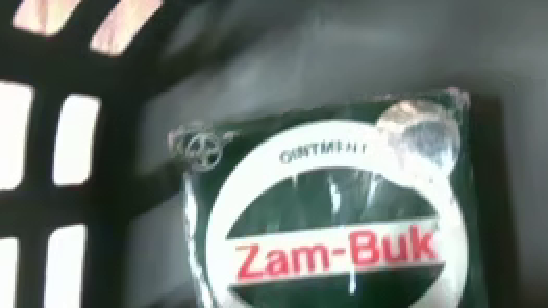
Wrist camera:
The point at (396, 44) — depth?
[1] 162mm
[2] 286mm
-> [1] 162mm
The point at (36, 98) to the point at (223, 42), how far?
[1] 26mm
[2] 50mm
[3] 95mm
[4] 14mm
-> [2] 50mm
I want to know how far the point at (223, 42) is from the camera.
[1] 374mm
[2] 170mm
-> [2] 170mm
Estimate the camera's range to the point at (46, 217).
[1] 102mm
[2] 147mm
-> [2] 147mm
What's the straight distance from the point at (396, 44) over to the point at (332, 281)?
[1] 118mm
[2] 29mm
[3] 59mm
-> [3] 59mm
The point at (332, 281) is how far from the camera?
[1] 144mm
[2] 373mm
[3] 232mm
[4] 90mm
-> [1] 144mm
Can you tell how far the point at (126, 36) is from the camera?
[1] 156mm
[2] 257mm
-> [1] 156mm
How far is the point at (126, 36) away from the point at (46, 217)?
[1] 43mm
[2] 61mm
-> [1] 43mm
